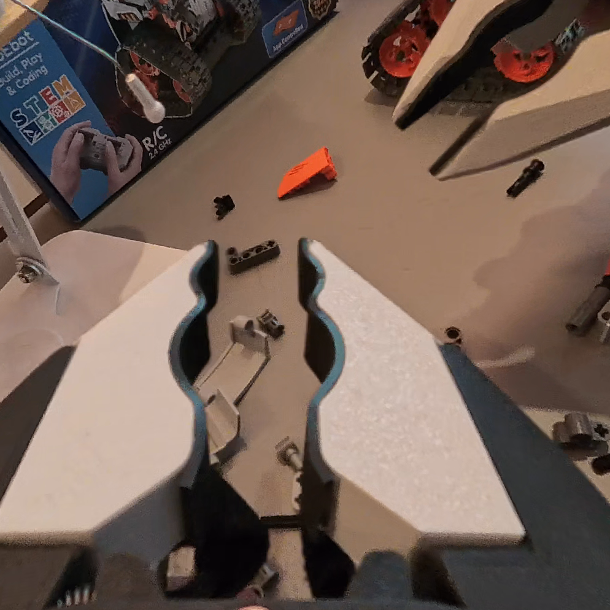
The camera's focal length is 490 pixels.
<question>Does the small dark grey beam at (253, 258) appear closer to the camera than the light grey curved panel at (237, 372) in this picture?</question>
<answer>No.</answer>
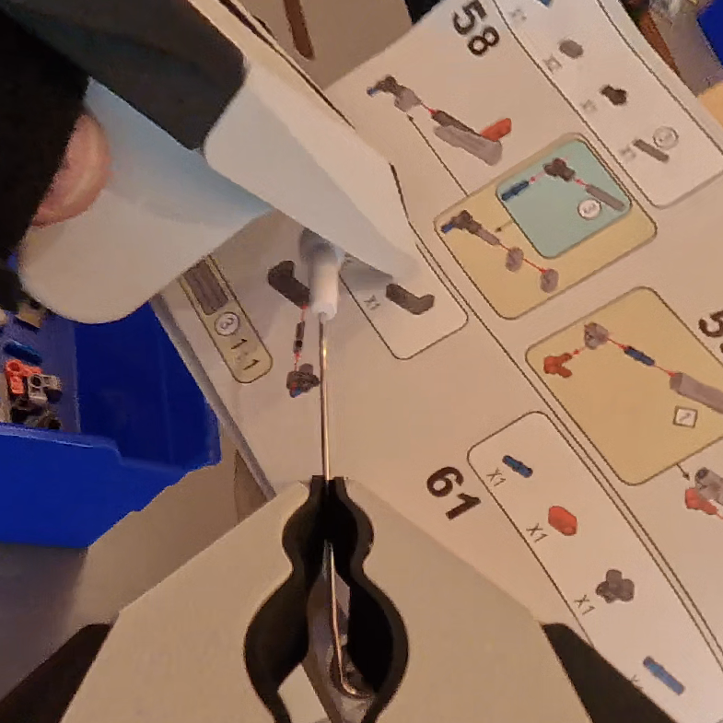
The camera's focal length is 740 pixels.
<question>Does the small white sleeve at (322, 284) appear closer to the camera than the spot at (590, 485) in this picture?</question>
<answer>No.</answer>
